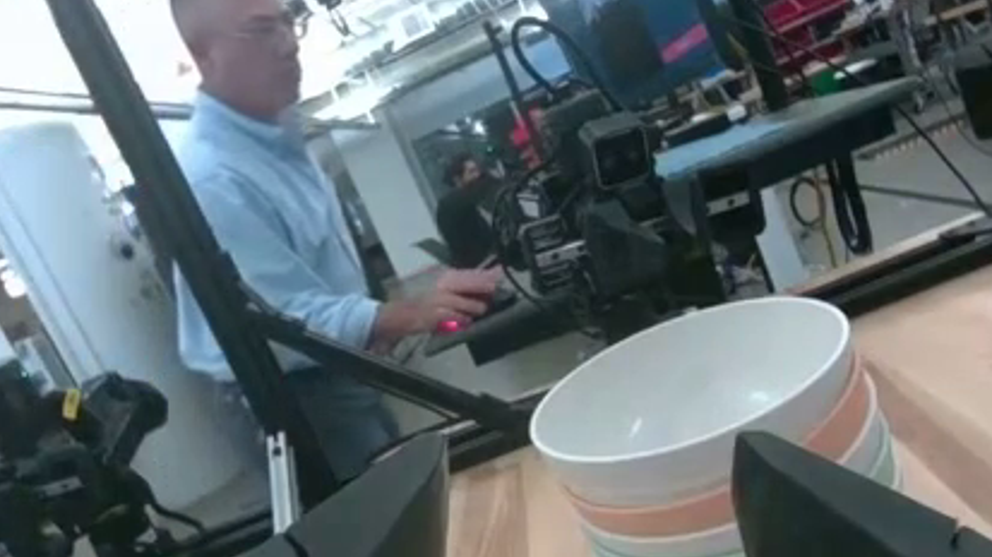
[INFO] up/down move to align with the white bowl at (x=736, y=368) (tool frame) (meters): down: 0.107
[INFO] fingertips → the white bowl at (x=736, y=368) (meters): 0.316
